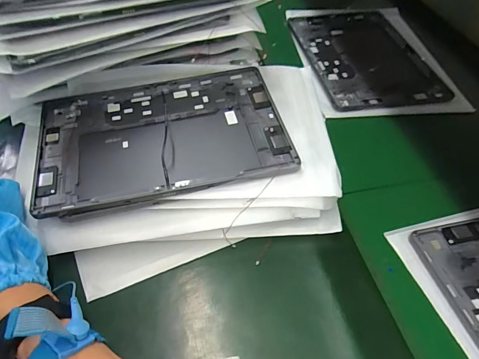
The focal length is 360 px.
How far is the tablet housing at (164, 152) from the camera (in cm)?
37.7
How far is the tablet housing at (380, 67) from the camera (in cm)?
55.5
